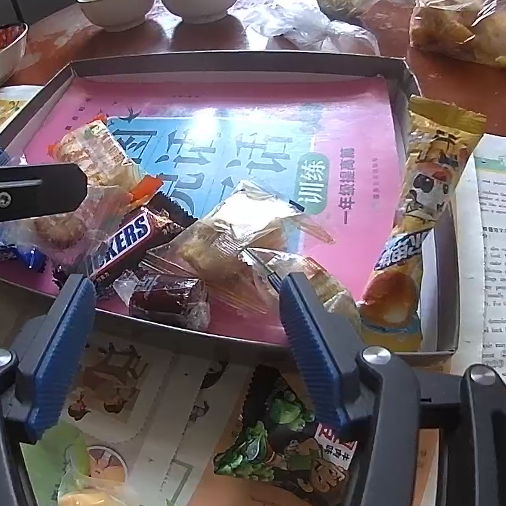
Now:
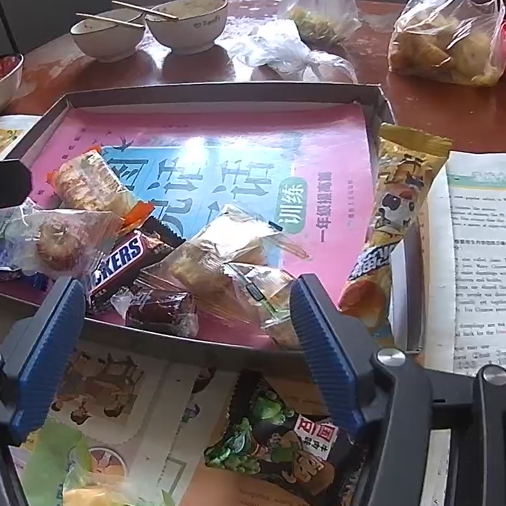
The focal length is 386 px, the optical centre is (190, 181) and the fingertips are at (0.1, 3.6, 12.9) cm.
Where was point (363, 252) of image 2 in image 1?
[391, 238]
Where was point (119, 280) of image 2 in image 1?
[123, 262]
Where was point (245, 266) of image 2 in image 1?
[265, 252]
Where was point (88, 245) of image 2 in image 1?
[91, 224]
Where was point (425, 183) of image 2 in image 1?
[459, 163]
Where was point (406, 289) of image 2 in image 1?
[436, 281]
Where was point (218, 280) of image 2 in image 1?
[233, 265]
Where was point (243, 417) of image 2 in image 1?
[258, 420]
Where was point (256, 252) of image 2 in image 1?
[276, 234]
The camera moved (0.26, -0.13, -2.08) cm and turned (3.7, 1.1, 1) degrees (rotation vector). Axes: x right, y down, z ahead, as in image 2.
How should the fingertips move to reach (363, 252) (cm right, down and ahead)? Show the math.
Same point in image 1: (391, 238)
Lens distortion: too large to triangulate
Estimated depth ≈ 16.8 cm
Right of the camera ≈ 8.2 cm
Down from the camera ≈ 3.4 cm
From the fingertips = (right, down, depth) - fingertips = (8.2, 3.4, 16.8) - (0.1, 3.6, 12.9) = (8.1, -0.2, 3.9) cm
Would closing now pinch that exact spot? no
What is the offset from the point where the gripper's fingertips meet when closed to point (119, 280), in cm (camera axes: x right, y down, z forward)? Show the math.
Same point in image 1: (123, 262)
Lens distortion: too large to triangulate
Estimated depth ≈ 20.5 cm
Right of the camera ≈ -3.9 cm
Down from the camera ≈ 5.4 cm
From the fingertips = (right, down, depth) - fingertips = (-3.9, 5.4, 20.5) - (0.1, 3.6, 12.9) = (-4.0, 1.8, 7.6) cm
Would closing now pinch that exact spot? no
